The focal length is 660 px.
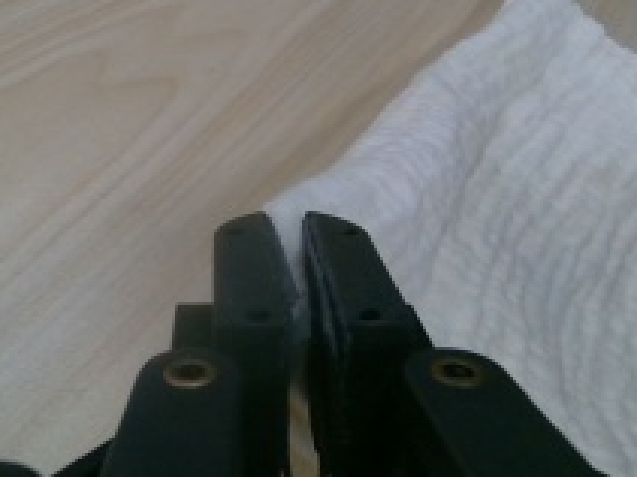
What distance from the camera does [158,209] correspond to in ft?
0.559

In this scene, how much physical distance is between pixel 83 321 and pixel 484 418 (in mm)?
105

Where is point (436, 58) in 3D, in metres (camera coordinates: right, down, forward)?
(0.046, -0.072, 0.268)

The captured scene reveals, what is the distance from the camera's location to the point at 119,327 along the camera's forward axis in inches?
5.83

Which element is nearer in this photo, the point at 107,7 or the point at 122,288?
the point at 122,288

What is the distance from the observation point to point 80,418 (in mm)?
134

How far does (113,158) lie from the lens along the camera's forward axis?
0.172 m

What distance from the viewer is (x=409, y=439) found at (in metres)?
0.072

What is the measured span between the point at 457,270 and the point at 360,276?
0.110 m

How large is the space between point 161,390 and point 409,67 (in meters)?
0.212

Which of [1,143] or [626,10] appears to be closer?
[1,143]

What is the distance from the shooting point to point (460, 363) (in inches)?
2.96

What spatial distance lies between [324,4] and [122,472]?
0.230 metres

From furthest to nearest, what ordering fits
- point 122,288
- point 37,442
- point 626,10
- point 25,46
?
point 626,10 > point 25,46 > point 122,288 > point 37,442

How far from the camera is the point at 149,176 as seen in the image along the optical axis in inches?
6.89

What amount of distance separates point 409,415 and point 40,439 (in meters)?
0.089

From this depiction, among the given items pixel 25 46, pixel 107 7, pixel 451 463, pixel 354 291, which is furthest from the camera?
pixel 107 7

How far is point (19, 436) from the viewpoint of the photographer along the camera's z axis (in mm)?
126

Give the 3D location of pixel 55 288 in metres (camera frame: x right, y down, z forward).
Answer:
(-0.061, 0.012, 0.146)

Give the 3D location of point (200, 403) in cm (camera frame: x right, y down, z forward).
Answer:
(-1.2, 1.7, 6.5)

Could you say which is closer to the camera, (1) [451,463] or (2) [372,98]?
(1) [451,463]

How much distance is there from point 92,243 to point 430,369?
10.8 cm

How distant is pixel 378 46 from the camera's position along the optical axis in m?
0.256
